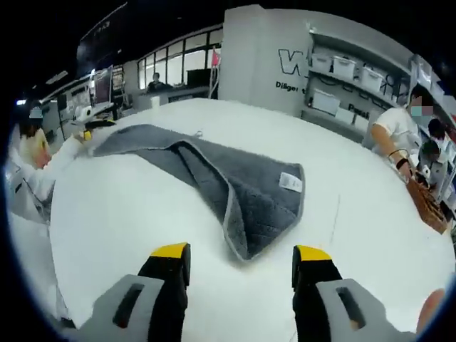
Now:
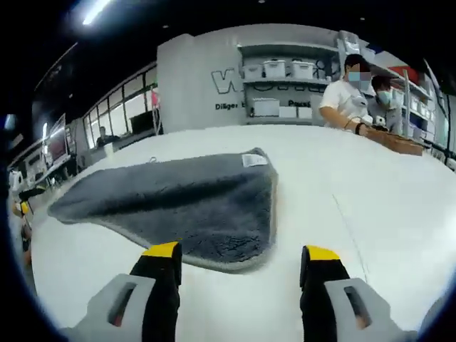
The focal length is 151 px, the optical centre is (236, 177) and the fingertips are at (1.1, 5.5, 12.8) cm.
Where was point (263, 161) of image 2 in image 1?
[298, 187]
